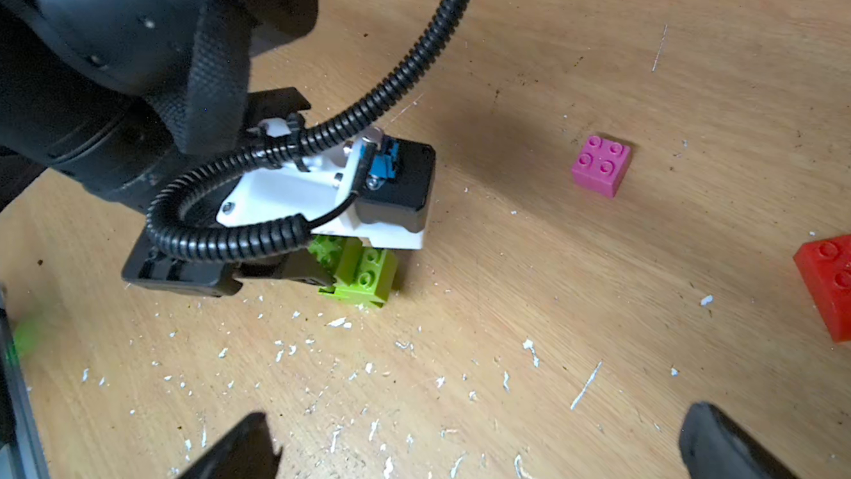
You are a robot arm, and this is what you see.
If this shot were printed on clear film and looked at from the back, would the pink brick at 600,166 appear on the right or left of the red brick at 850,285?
right
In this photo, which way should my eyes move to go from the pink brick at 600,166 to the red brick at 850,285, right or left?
right
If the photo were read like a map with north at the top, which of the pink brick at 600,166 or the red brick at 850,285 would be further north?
the pink brick
